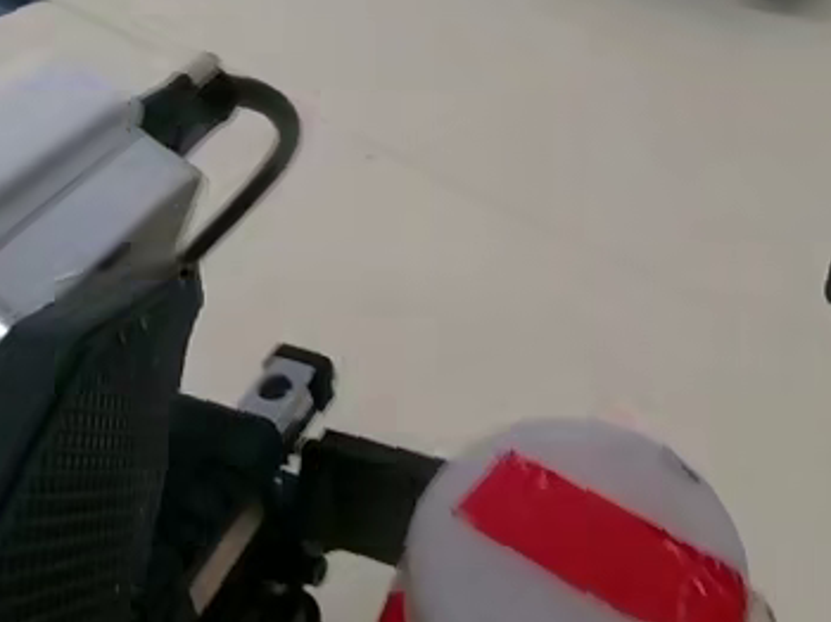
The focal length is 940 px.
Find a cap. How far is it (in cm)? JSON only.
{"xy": [590, 573], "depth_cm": 10.5}
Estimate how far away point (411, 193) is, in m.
0.44
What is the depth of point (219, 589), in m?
0.14
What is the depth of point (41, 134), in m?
0.12
